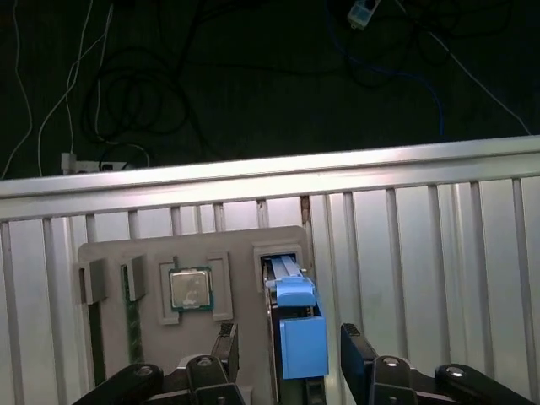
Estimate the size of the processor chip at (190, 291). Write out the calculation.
True span ≈ 3.5 cm
Opposite edges: (189, 268), (192, 308)
Span in pixels = √((192 - 189)² + (308 - 268)²) = 40 px
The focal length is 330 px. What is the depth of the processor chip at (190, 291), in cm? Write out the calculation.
Depth = focal length · true span / span in pixels = 330 · 3.5 / 40 = 28.9 cm
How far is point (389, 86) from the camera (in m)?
1.138
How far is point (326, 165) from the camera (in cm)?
30.7
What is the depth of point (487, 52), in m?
1.141
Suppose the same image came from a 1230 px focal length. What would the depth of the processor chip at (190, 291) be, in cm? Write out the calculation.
Depth = focal length · true span / span in pixels = 1230 · 3.5 / 40 = 107.6 cm
